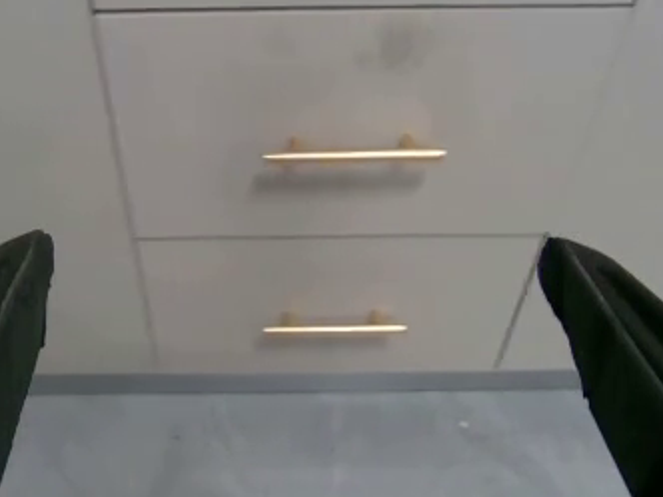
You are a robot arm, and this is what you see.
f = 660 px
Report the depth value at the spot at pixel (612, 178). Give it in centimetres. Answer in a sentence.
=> Measured from the camera, the spot at pixel (612, 178) is 67 cm away.
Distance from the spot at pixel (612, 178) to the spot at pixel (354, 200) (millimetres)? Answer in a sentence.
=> A string stretched from the spot at pixel (354, 200) to the spot at pixel (612, 178) would measure 247 mm.
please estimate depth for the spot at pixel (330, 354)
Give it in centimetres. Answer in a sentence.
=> The spot at pixel (330, 354) is at a depth of 82 cm.
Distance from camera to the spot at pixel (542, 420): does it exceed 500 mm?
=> yes
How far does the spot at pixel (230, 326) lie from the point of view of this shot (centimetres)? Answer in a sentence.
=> The distance from the camera to the spot at pixel (230, 326) is 75 cm.
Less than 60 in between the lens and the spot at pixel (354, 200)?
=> yes
